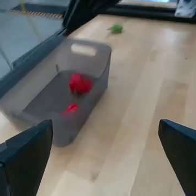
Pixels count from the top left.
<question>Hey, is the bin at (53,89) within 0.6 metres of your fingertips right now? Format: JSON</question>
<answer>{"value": true}</answer>
